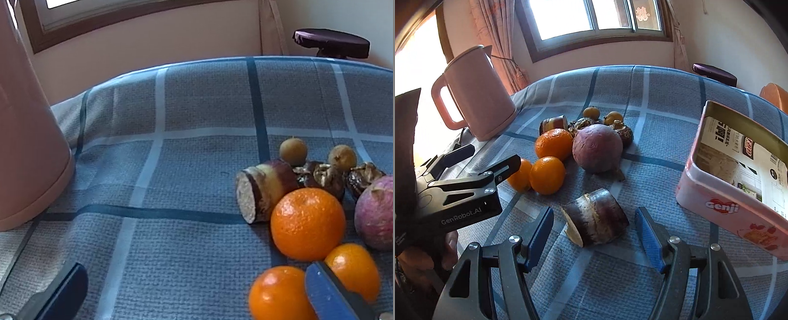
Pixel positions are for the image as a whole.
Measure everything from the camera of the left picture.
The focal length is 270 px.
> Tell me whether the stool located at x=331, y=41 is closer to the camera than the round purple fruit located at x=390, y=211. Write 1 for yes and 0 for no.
0
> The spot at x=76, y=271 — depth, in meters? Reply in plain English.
In this image, the depth of the spot at x=76, y=271 is roughly 0.094 meters.
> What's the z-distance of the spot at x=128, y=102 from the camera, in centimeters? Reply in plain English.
The distance from the camera to the spot at x=128, y=102 is 29.6 centimeters.
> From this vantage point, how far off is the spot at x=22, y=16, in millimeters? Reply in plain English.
In camera coordinates, the spot at x=22, y=16 has a depth of 687 millimeters.
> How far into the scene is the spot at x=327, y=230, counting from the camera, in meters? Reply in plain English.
Relative to the camera, the spot at x=327, y=230 sits at a depth of 0.131 meters.
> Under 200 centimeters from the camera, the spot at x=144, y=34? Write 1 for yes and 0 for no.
1
